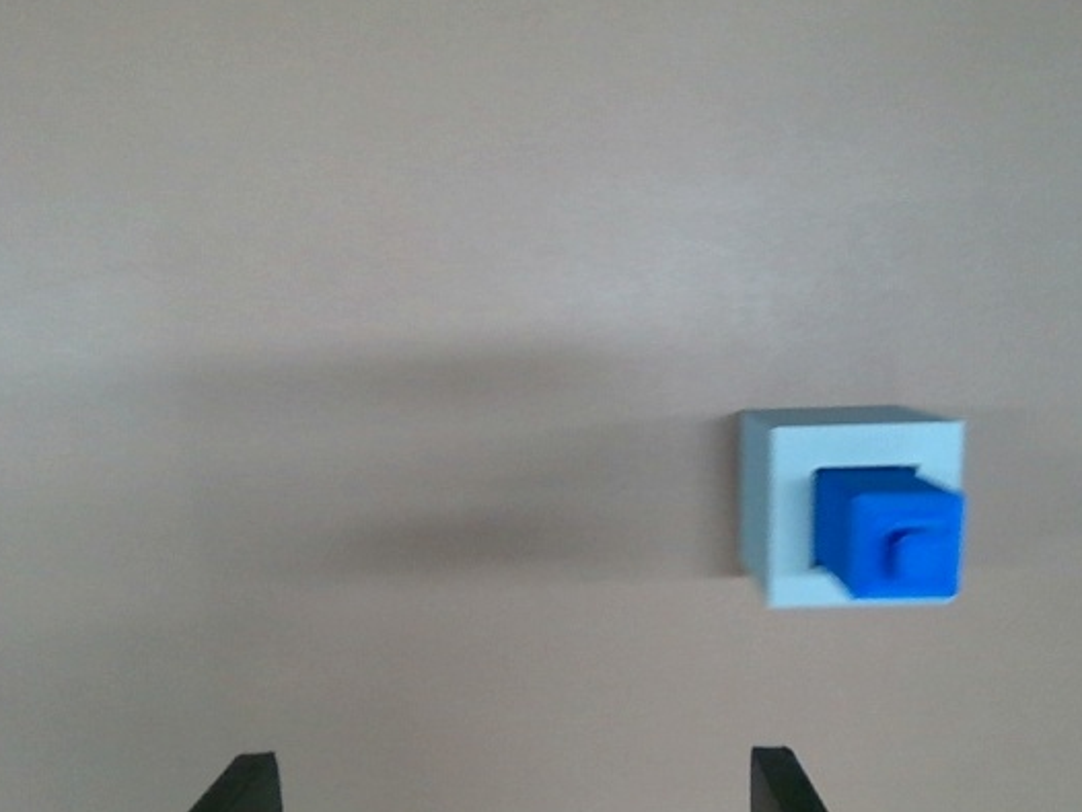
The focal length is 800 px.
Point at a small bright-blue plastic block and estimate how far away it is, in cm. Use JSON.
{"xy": [885, 523], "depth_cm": 32.7}
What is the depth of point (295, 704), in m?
0.489
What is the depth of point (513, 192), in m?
0.434
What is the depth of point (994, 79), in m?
0.419
